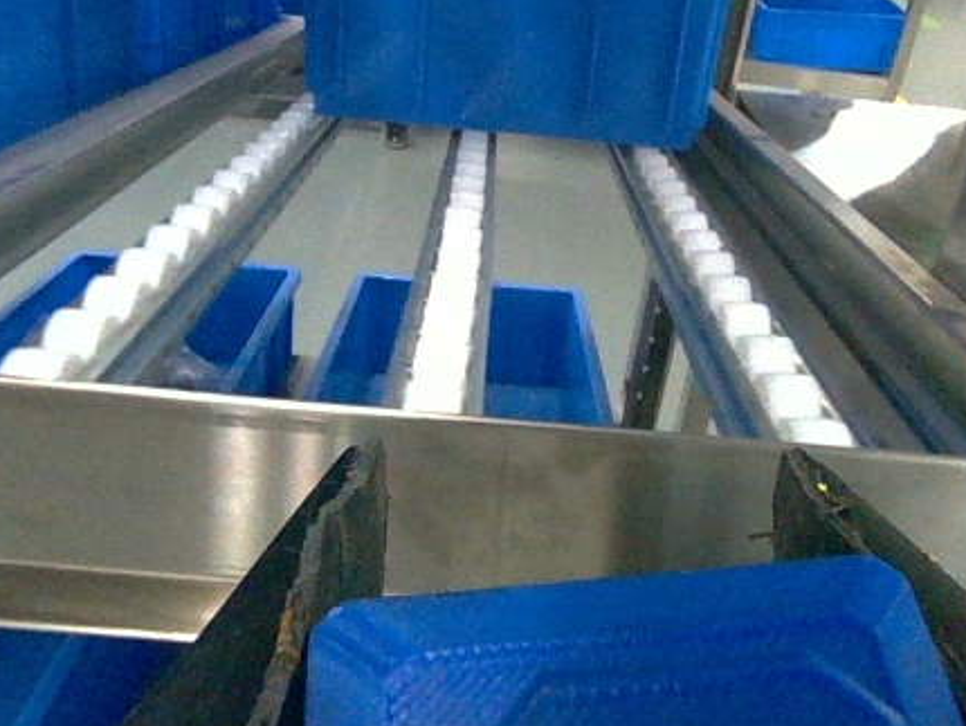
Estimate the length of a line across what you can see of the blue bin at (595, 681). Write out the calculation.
True span: about 4.6 cm
Opposite edges: (308, 681), (944, 681)
Span in the image = 944 - 308 = 636 px
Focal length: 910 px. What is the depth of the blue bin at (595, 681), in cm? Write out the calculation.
Depth = focal length * true span / span in the image = 910 * 4.6 / 636 = 6.6 cm
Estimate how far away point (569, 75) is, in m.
0.733
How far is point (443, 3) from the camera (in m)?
0.711
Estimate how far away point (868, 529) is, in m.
0.102
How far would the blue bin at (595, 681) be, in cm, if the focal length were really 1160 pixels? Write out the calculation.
Depth = focal length * true span / span in the image = 1160 * 4.6 / 636 = 8.4 cm
